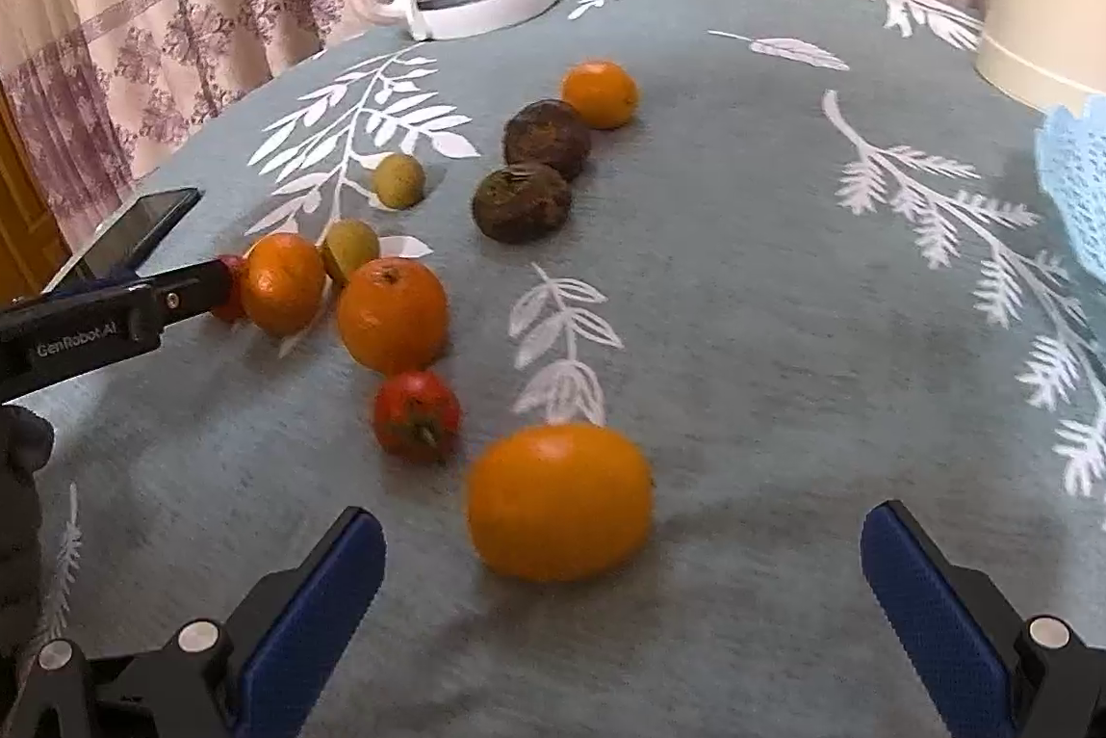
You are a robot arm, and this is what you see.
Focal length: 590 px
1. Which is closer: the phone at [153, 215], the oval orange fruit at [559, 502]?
oval orange fruit
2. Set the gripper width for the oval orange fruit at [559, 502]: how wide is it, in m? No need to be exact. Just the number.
0.04
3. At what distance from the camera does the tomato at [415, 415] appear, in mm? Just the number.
156
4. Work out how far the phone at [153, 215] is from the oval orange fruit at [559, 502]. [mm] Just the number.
358
